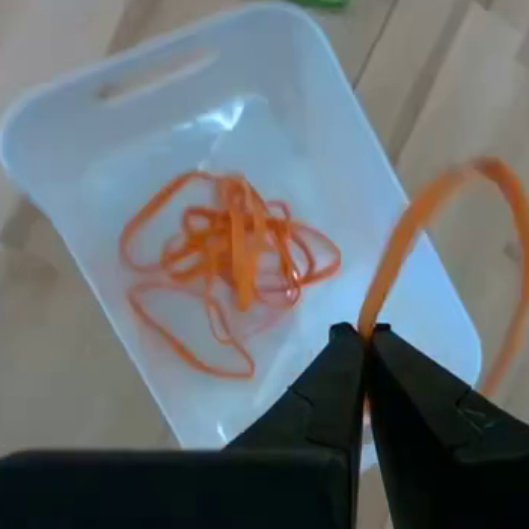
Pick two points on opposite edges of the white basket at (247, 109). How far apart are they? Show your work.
Physical size ≈ 16.7 cm
Edges: (94, 289), (364, 115)
Size in pixels = √((364 − 94)² + (289 − 115)²) = 321 px
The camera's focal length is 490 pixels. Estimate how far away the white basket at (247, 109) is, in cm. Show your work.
Distance = focal length × physical size / size in pixels = 490 × 16.7 / 321 = 25.5 cm
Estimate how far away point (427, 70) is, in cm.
31.0
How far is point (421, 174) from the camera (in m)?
0.307
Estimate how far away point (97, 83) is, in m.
0.210
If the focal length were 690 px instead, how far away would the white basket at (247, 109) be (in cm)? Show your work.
Distance = focal length × physical size / size in pixels = 690 × 16.7 / 321 = 35.9 cm
